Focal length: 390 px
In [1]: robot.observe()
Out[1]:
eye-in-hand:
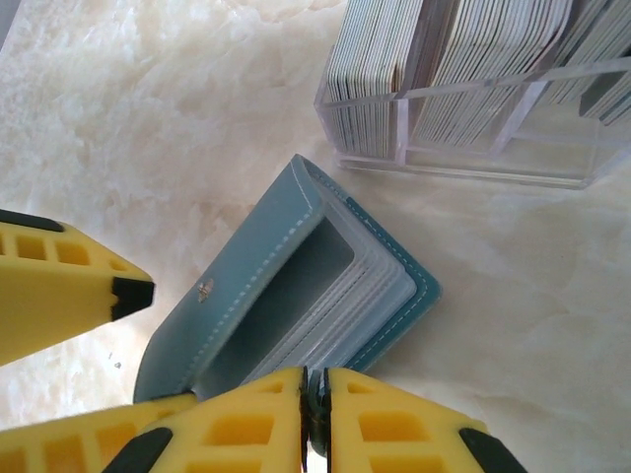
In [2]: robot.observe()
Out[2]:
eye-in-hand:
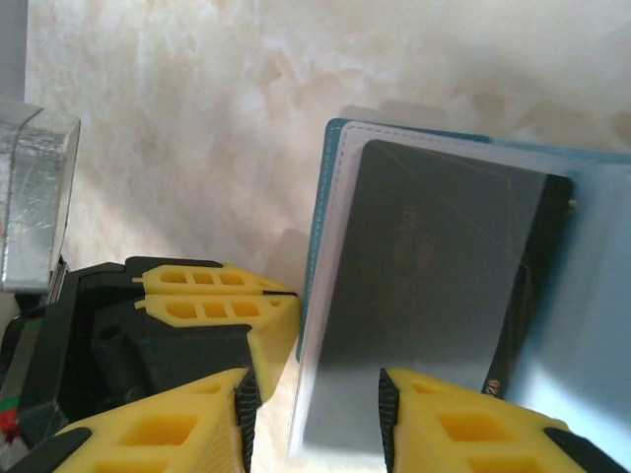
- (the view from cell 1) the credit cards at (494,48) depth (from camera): 3.1 in
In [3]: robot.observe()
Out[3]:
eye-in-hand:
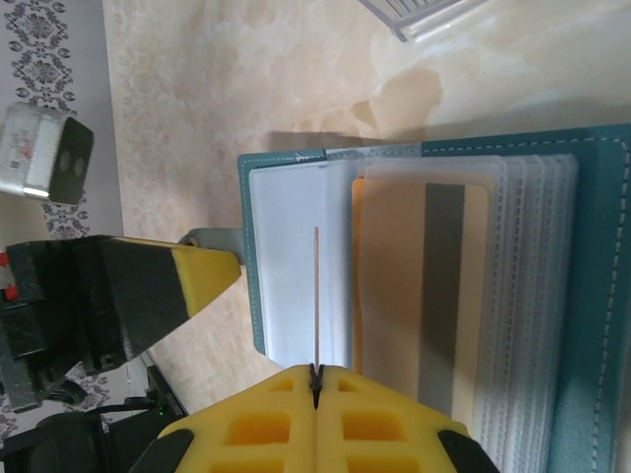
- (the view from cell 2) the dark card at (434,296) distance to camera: 4.1 in
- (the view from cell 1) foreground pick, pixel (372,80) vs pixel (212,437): pixel (212,437)
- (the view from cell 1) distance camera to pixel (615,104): 3.5 in
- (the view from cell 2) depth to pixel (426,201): 3.9 in
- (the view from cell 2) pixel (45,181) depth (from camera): 3.7 in
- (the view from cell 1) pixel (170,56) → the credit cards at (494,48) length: 9.7 in
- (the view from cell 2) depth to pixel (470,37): 4.6 in
